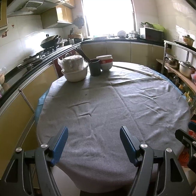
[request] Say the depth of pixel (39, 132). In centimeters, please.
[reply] 30.3 cm.
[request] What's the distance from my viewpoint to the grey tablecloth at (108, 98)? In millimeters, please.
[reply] 429 mm.
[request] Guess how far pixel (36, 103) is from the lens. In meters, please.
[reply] 0.543 m.
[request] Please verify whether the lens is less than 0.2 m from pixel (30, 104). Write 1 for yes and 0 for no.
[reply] 0
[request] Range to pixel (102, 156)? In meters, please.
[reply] 0.230 m.
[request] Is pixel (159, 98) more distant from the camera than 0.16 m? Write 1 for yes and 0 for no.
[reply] 1
